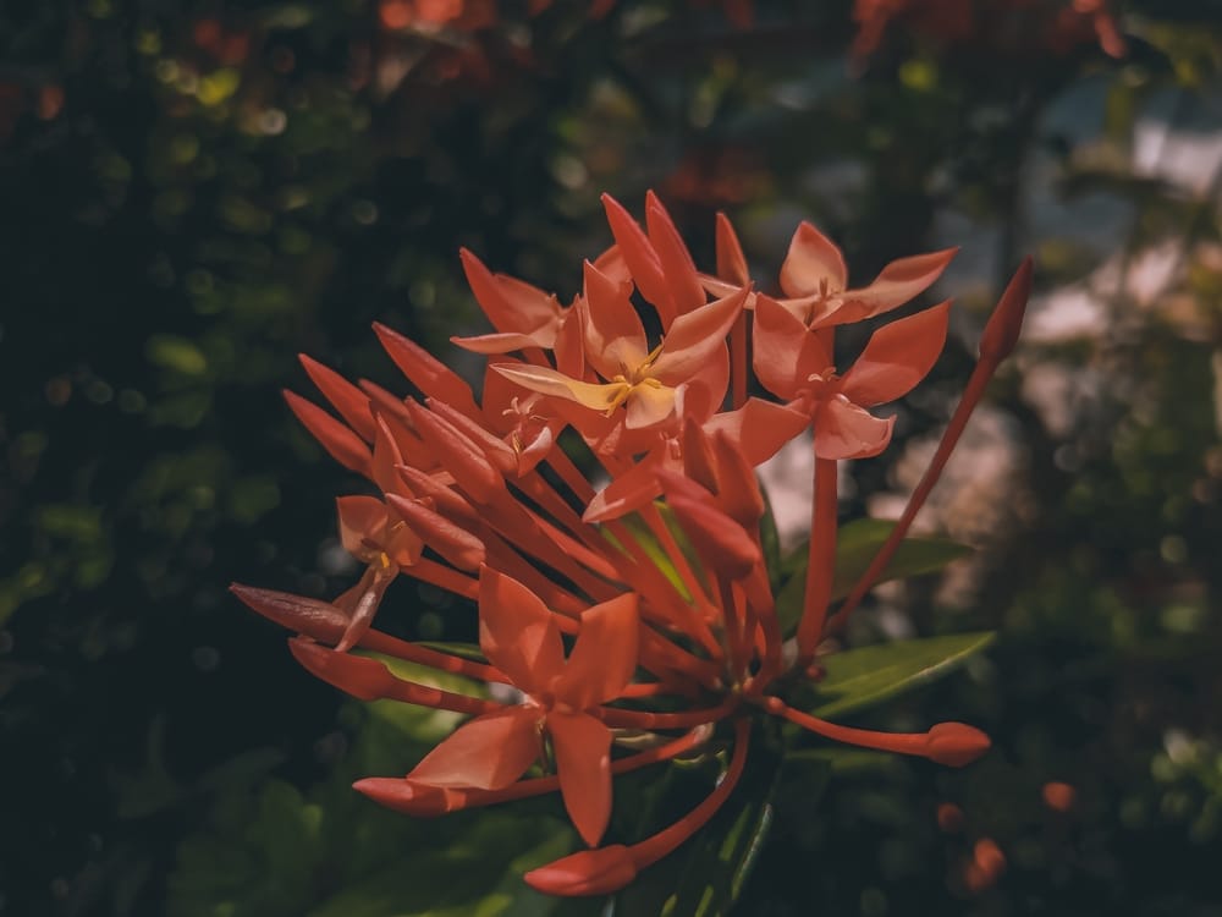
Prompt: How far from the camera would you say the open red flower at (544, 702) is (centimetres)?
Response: 16.2 centimetres

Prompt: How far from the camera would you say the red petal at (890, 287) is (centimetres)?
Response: 18.3 centimetres

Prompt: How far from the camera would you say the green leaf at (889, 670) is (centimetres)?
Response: 19.4 centimetres

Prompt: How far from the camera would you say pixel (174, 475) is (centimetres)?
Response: 24.9 centimetres

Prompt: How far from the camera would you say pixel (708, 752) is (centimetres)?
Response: 18.9 centimetres

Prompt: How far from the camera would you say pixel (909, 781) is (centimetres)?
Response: 26.8 centimetres

